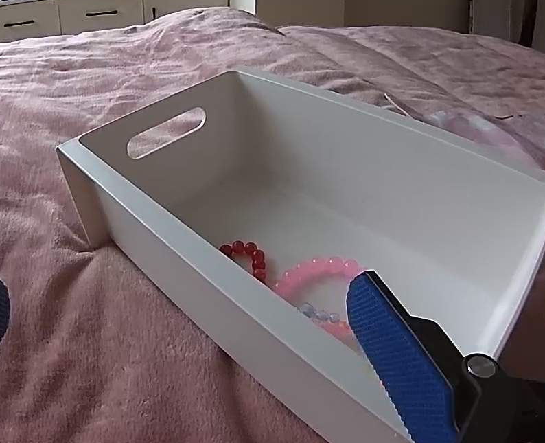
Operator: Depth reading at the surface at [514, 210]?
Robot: around 23.5 centimetres
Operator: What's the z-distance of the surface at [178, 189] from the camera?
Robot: around 36.9 centimetres
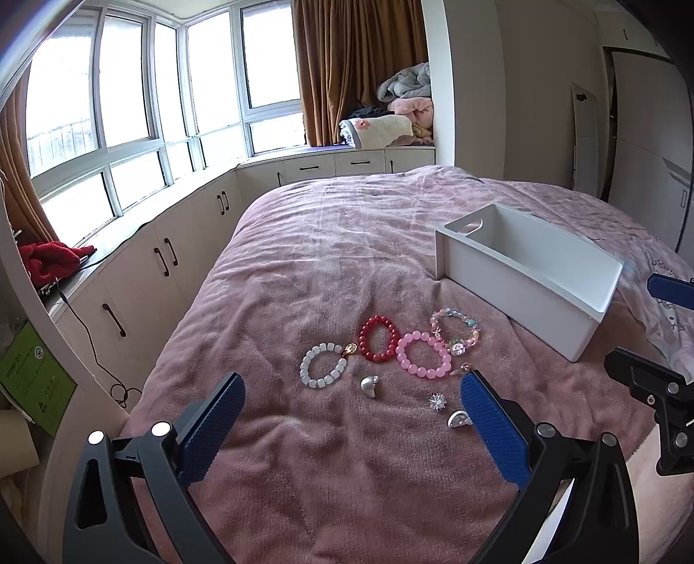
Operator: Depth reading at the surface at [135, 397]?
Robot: around 58.5 centimetres
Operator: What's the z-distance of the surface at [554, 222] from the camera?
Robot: around 57.9 centimetres
